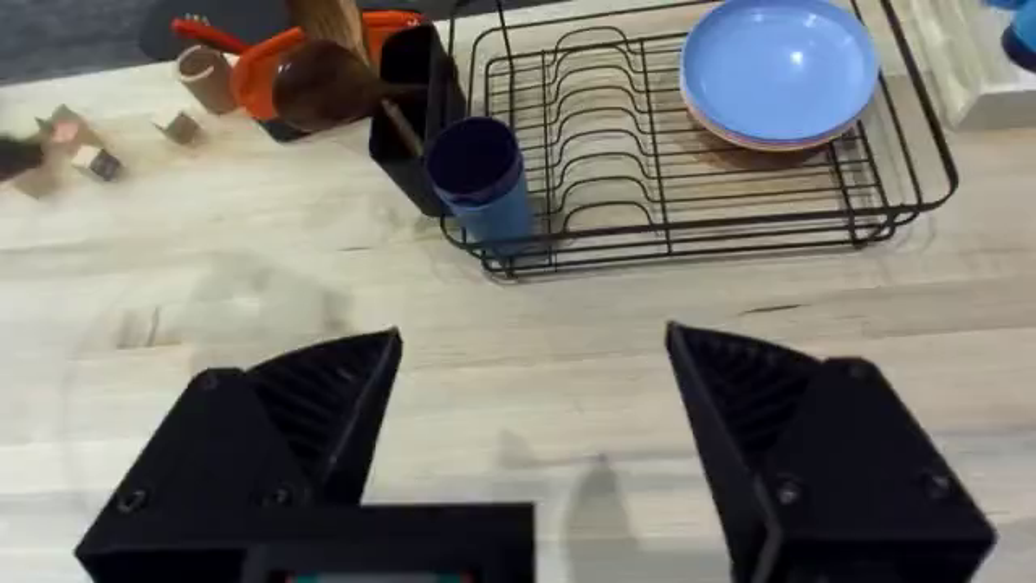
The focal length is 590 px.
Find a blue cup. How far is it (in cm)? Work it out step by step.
Location: (473, 159)
Edge pixels: (447, 203), (523, 172)
Size in the image = √((523 - 447)² + (203 - 172)²) = 82 px
Physical size ≈ 6.4 cm
Depth = focal length × physical size / size in the image = 590 × 6.4 / 82 = 46.0 cm
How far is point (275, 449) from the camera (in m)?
0.129
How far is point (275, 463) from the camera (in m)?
0.125
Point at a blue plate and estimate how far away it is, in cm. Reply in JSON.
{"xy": [779, 59], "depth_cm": 58.3}
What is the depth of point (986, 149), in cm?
54.5
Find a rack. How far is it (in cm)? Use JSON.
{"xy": [649, 193], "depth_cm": 58.1}
